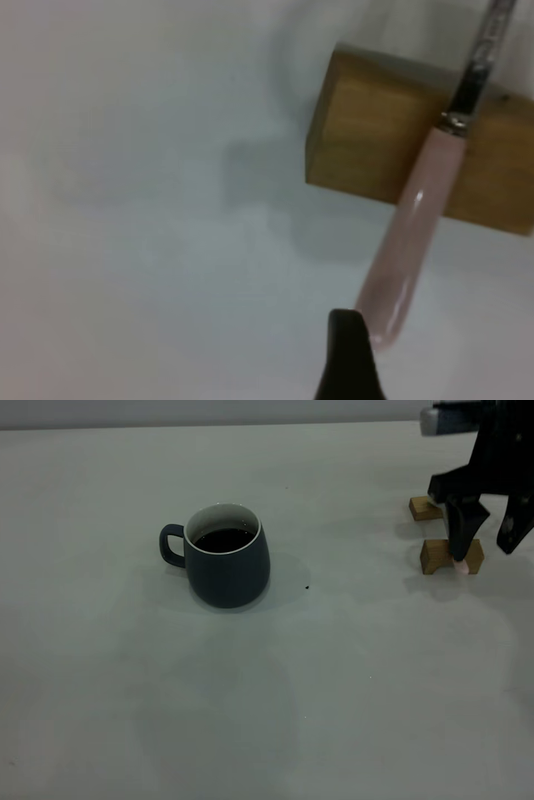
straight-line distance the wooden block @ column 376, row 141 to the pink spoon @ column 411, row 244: 2.9 centimetres
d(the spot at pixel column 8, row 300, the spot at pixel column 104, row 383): 5.2 centimetres
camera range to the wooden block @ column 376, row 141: 13.7 centimetres
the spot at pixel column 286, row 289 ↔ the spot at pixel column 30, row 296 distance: 9.7 centimetres
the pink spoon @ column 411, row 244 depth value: 13.6 centimetres
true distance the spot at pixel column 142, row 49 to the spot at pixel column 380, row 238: 9.9 centimetres
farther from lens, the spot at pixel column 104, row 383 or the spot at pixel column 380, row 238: The spot at pixel column 104, row 383
